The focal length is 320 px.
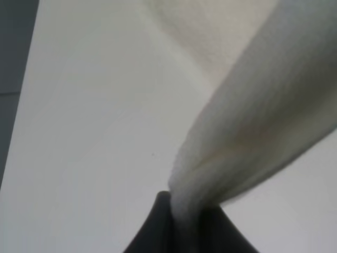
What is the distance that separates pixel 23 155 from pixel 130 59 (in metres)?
0.220

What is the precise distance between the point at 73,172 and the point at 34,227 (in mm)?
126

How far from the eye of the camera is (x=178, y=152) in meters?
0.296

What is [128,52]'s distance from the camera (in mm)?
303

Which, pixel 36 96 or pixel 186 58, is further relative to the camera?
pixel 36 96

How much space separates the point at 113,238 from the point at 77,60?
0.200m

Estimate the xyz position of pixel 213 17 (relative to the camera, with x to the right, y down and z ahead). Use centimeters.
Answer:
(3.5, -8.2, 24.6)

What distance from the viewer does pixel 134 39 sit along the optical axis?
295mm

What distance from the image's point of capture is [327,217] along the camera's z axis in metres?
0.242

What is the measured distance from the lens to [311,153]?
0.238 m

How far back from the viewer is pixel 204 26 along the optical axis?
0.251m

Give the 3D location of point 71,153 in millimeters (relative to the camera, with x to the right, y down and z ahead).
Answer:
(-114, 33, 376)

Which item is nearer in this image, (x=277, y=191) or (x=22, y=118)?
(x=277, y=191)

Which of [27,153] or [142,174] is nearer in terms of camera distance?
[142,174]

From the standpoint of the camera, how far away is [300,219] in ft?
0.827

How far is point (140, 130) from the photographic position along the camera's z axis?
31.6 centimetres

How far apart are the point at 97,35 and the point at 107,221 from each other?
0.667 feet
